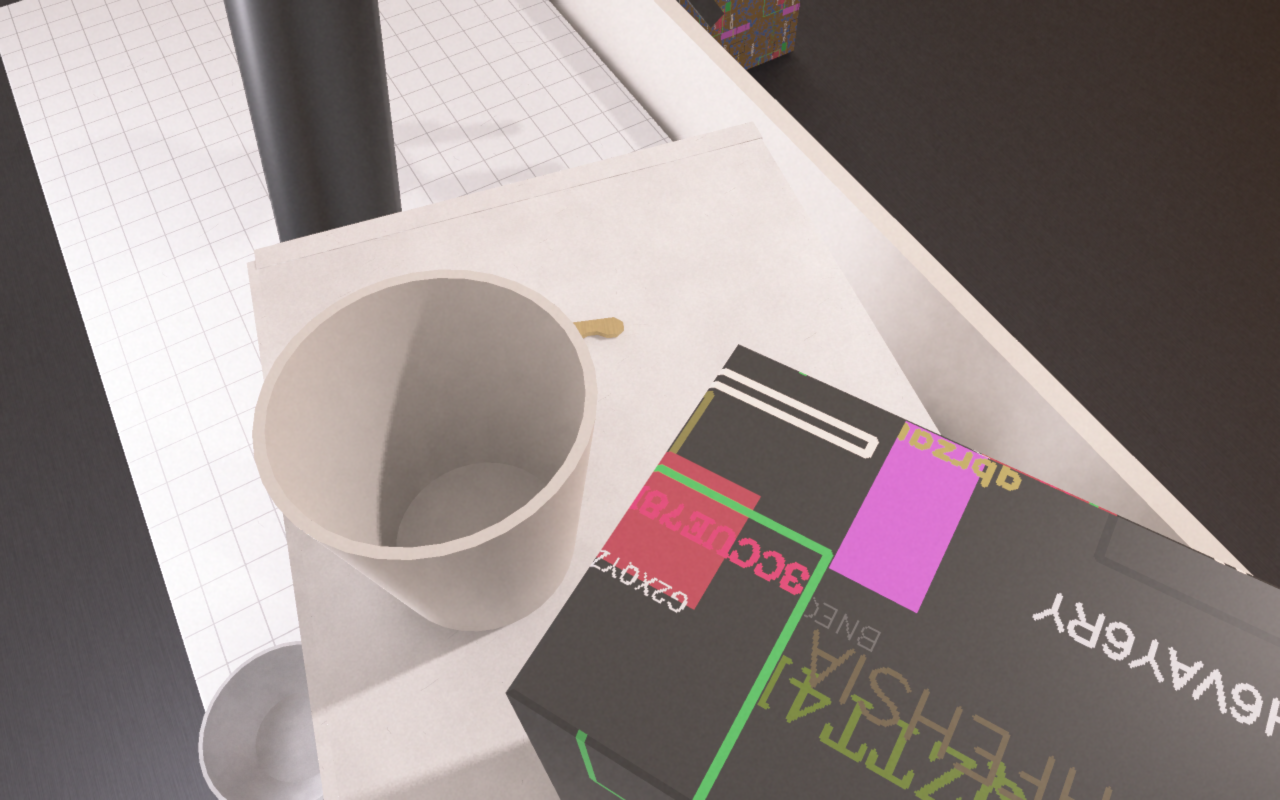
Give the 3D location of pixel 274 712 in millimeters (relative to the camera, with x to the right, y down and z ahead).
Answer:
(-289, 247, 747)

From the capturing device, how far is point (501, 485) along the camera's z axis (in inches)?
12.07

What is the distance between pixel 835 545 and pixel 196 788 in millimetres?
1522

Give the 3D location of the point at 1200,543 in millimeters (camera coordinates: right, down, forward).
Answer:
(389, 100, 655)

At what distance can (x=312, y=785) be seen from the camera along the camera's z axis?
2.334ft

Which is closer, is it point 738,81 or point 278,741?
point 278,741

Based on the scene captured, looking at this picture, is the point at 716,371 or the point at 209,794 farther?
the point at 209,794

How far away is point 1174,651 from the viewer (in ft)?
0.365

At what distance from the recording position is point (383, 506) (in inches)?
11.39

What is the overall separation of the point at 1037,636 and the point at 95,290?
3.584 ft

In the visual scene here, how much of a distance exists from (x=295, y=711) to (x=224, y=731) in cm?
5.2

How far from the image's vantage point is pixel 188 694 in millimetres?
1448

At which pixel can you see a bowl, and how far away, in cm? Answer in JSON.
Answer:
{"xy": [262, 731], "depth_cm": 73.9}

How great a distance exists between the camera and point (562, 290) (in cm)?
35.6

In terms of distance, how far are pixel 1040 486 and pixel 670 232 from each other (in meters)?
0.262

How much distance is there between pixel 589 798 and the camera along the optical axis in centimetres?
14.4

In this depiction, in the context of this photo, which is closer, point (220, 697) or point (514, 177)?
point (220, 697)

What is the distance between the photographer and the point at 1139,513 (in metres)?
0.684
